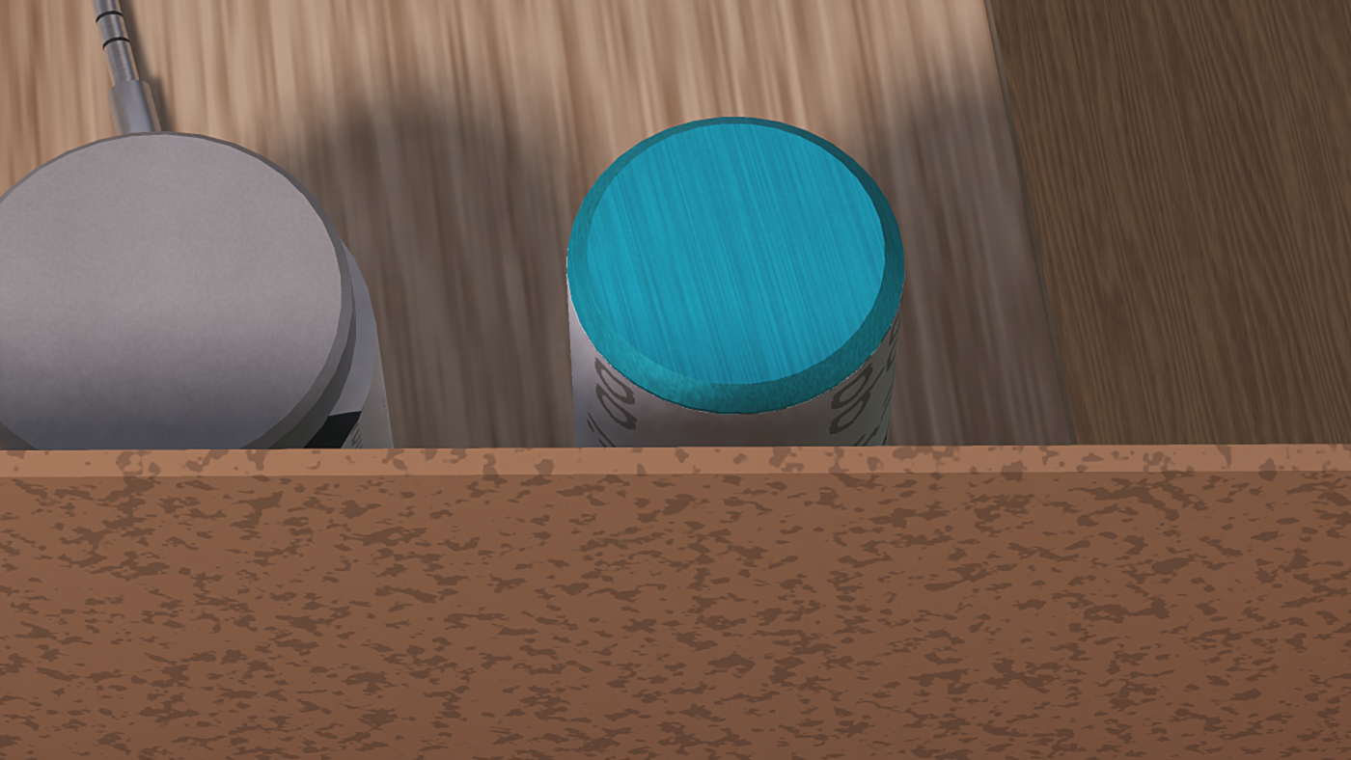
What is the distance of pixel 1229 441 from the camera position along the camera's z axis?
1676 mm

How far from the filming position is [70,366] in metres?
0.774

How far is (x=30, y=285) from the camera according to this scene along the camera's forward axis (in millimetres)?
782

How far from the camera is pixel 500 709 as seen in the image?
73.3 cm

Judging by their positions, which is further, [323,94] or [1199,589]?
[323,94]

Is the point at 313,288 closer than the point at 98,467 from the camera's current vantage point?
No

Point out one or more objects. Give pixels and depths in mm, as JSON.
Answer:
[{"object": "can", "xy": [733, 293], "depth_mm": 771}]

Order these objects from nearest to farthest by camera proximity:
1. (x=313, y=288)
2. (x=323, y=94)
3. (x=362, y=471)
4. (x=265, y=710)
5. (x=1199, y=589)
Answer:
(x=362, y=471) → (x=1199, y=589) → (x=265, y=710) → (x=313, y=288) → (x=323, y=94)

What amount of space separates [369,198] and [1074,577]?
28.7cm

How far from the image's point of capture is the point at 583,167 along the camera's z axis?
925mm

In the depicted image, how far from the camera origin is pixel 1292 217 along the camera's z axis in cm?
172.5

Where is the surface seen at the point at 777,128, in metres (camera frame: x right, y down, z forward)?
(0.020, -0.050, 0.788)

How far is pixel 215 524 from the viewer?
2.168 feet

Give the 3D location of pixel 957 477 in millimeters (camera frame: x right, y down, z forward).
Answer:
(46, 16, 646)

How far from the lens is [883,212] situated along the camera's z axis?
30.75 inches

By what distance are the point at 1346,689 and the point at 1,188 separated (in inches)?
13.97

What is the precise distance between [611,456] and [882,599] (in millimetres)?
68

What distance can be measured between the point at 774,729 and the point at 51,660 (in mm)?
134
